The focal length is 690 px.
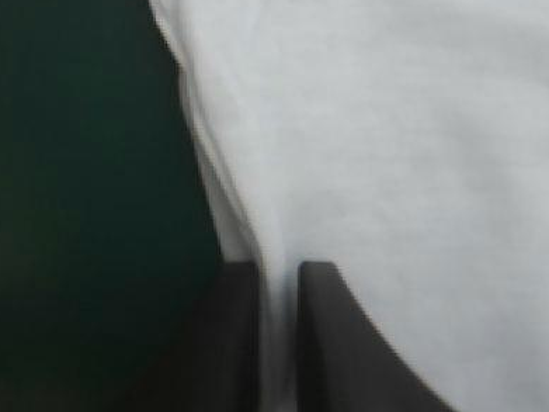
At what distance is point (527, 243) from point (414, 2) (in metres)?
0.05

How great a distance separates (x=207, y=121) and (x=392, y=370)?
0.06 metres

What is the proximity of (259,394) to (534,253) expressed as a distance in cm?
5.6

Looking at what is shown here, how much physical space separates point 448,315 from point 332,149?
0.04 metres

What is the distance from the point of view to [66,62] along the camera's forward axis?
120 millimetres

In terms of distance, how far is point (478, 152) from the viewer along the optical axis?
5.03 inches

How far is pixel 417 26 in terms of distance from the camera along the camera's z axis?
0.415ft

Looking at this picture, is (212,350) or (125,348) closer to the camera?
(212,350)

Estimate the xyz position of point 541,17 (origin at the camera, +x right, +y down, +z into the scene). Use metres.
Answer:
(0.050, -0.035, 0.128)

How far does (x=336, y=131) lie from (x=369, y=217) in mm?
17

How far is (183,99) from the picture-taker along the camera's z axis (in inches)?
4.81

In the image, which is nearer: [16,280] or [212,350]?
[212,350]

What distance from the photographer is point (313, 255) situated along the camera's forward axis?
0.414ft

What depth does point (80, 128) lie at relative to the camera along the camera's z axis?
122 millimetres

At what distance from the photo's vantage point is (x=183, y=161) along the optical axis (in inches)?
4.86

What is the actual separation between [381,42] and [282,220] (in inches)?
1.48

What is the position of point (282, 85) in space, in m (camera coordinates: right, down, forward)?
(0.002, -0.022, 0.125)

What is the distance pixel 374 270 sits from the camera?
12.7 cm

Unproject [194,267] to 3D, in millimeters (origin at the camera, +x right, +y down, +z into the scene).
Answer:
(-14, 11, 125)

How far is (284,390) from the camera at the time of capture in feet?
0.41

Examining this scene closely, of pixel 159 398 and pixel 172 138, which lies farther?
pixel 172 138
